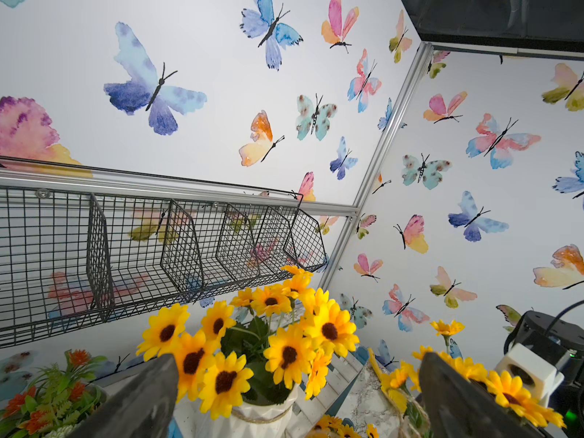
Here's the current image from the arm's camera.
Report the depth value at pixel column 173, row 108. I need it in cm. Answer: About 40.3 centimeters
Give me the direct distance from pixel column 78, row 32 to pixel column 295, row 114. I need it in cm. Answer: About 38.6 centimeters
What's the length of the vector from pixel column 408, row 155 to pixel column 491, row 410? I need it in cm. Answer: About 89.7 centimeters
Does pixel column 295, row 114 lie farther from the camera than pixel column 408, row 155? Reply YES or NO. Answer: NO
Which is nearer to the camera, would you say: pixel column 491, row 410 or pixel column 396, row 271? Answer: Pixel column 491, row 410
